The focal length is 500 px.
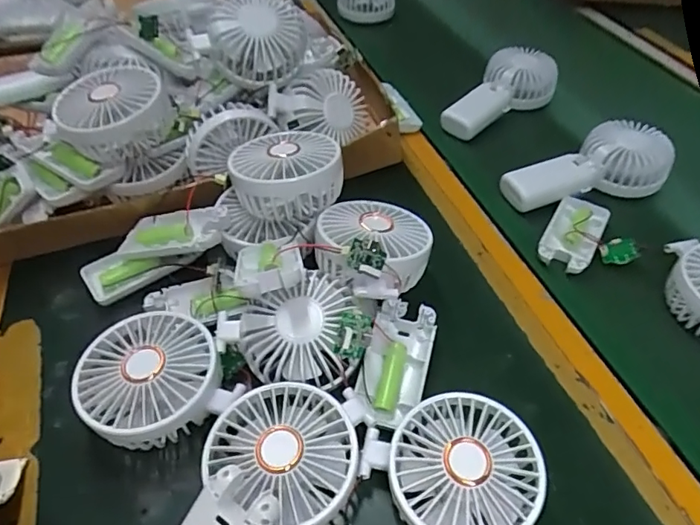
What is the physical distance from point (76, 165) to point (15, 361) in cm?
16.7

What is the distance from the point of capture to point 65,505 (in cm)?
31.8

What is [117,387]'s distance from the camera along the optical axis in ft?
1.040

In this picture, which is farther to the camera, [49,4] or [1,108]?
[49,4]

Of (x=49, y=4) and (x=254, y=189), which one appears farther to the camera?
(x=49, y=4)

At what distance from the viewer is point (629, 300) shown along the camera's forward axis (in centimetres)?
44.6

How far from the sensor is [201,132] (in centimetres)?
42.9

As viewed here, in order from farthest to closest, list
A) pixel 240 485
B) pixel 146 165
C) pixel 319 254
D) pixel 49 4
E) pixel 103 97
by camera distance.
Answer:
1. pixel 49 4
2. pixel 146 165
3. pixel 103 97
4. pixel 319 254
5. pixel 240 485

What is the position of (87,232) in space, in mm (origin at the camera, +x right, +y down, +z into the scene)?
(-224, -26, 438)

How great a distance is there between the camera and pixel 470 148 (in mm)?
583

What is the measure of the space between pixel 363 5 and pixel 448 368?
2.007 ft

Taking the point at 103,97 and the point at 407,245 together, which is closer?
the point at 407,245

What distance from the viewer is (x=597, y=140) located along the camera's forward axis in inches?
20.45

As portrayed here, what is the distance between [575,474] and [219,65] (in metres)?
0.441

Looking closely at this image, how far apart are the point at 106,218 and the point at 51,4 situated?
459 mm

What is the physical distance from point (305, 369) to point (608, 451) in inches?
8.20

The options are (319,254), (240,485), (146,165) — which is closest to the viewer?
(240,485)

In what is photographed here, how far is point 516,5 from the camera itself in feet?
3.946

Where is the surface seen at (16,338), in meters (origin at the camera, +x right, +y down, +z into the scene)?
(-0.256, 0.059, 0.397)

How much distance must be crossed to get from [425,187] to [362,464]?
11.85 inches

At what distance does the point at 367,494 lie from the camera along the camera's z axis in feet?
1.052

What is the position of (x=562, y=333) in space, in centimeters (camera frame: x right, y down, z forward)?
(16.7, 5.6, 38.6)

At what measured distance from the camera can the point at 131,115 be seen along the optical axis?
404 millimetres
